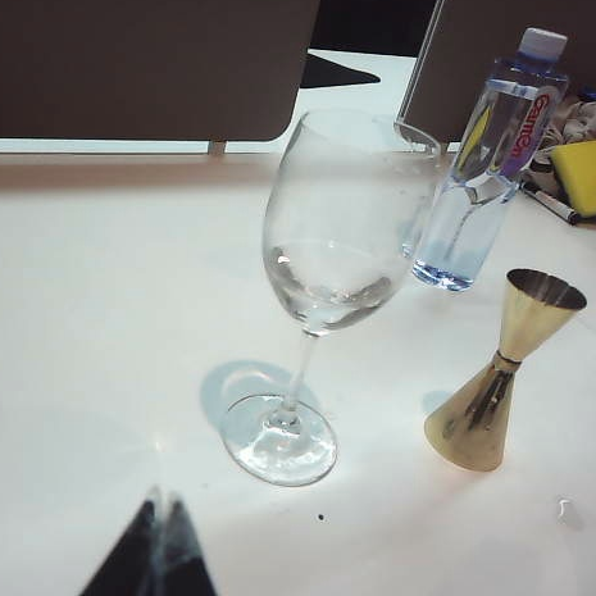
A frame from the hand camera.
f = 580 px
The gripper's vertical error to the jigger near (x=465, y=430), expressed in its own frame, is 180 millimetres down.
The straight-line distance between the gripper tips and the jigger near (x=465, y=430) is 329 millimetres.
